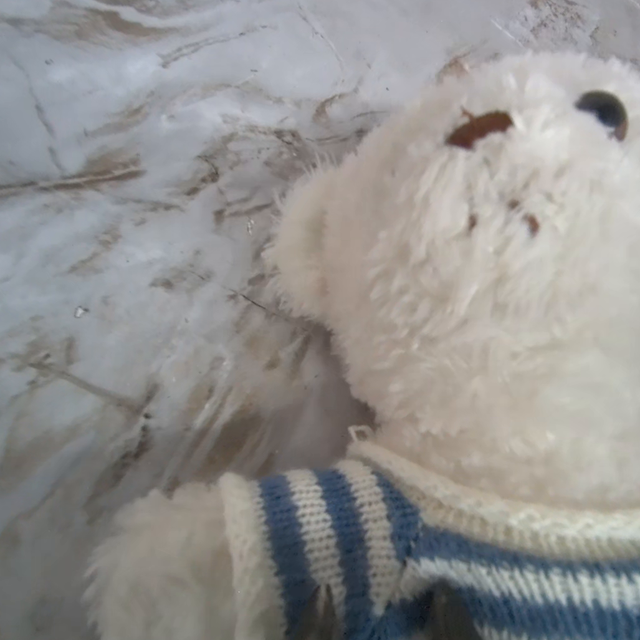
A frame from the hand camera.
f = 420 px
Is the striped sweater at pixel x=571, y=584 most distant from the right or left edge of the photo?
=> left
Turning the photo upside down by spinning it 180 degrees, on which side would the teddy bear at pixel x=500, y=254 appear, left or right?
=> left
